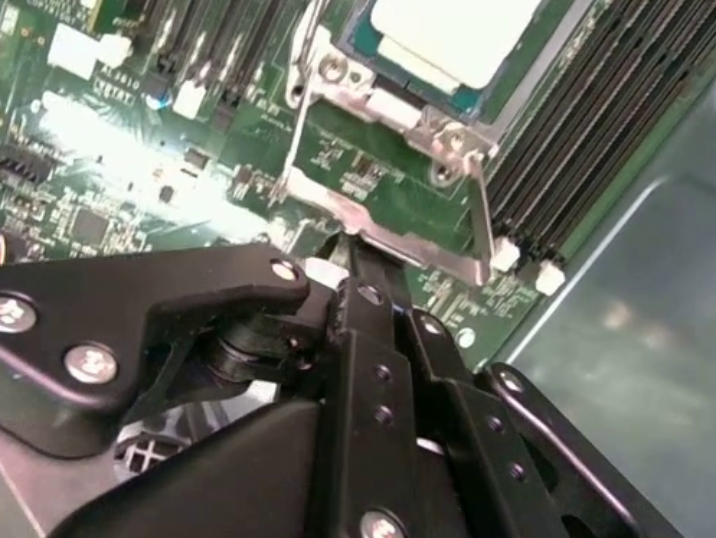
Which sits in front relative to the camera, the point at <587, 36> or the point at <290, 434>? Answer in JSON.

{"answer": "point at <290, 434>"}

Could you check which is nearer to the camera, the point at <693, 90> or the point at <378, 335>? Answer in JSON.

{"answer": "point at <378, 335>"}

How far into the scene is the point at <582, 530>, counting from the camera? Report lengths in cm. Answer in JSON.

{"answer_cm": 9.8}

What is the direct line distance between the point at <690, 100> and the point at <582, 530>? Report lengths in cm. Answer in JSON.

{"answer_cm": 16.1}

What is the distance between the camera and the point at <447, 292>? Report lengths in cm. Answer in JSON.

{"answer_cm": 22.3}

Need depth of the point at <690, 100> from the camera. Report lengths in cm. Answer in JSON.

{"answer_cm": 20.0}

